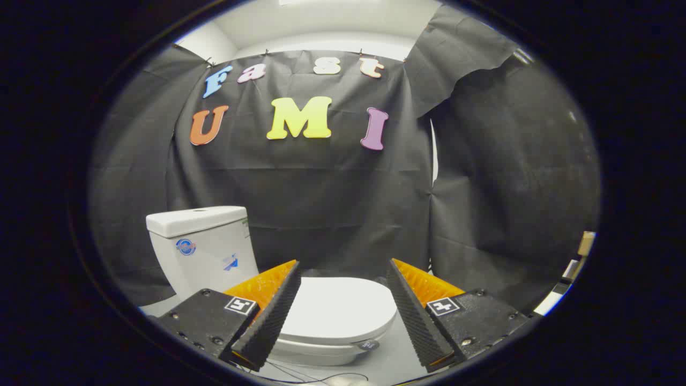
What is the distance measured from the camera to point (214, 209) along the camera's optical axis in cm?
41.2

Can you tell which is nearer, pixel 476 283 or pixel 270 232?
pixel 476 283

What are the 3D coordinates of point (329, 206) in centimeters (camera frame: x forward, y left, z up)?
(104.9, 11.3, -7.2)

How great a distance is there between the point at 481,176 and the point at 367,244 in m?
0.822

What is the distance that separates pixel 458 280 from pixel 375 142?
1.021 metres

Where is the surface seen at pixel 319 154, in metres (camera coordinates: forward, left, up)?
(0.993, 0.171, 0.281)

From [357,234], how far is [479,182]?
0.806m

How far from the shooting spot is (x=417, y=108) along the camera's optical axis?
922 mm

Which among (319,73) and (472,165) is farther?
(319,73)

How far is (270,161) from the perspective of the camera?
0.955 meters

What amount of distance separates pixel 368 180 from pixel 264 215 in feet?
2.315

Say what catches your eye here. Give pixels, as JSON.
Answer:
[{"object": "closed toilet lid", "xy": [335, 311]}, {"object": "tank", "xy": [201, 244]}]

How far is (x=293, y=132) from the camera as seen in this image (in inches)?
37.40

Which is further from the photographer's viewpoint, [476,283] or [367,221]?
[367,221]

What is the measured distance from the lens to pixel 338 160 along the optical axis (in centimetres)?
101.8

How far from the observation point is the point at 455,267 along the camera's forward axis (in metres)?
0.668

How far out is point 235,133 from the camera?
0.889 metres

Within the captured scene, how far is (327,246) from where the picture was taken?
1.081m
